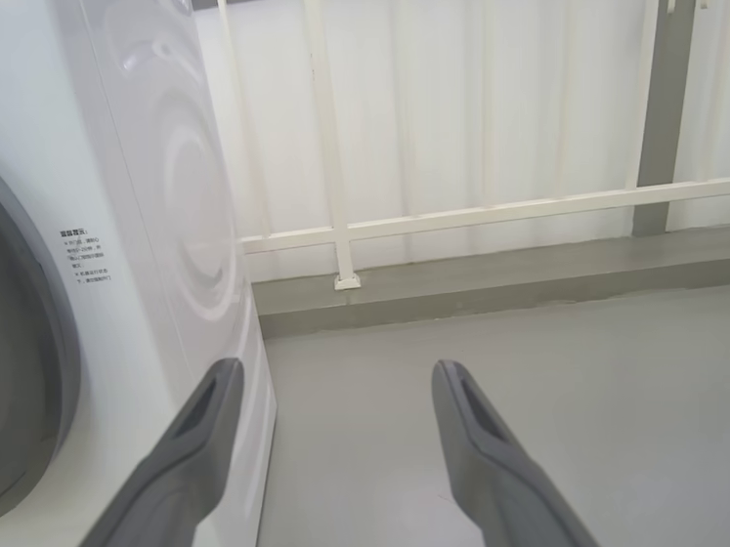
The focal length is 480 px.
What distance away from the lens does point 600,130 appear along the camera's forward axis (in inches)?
54.57

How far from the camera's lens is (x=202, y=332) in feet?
1.821

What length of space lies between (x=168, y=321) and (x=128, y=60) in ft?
0.814

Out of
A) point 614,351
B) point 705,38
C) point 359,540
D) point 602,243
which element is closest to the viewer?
point 359,540

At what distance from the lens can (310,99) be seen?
1.396 metres

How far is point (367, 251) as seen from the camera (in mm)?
1530

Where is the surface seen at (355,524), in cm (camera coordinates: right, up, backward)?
(-1.4, -37.3, -67.8)

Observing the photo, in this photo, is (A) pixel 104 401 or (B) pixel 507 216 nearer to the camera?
(A) pixel 104 401

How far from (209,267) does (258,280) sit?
0.934m

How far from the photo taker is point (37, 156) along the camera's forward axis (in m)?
0.359

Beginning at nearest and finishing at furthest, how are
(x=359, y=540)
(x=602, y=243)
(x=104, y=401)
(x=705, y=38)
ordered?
1. (x=104, y=401)
2. (x=359, y=540)
3. (x=705, y=38)
4. (x=602, y=243)

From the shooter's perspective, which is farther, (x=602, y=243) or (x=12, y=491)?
(x=602, y=243)

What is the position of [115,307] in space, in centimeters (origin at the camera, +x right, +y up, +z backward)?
(-21.8, -2.8, -40.1)

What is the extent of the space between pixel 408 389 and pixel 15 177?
82.9cm

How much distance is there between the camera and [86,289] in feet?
1.294

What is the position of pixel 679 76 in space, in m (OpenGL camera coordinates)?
(0.778, 0.486, -1.305)

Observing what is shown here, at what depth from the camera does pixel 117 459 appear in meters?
0.452

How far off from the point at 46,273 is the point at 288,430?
25.18 inches

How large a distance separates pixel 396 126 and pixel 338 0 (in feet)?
1.126

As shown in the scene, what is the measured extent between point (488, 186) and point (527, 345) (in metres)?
0.489

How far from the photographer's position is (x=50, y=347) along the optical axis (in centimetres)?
37.9

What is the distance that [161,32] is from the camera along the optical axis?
0.565 m

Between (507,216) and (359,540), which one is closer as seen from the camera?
(359,540)
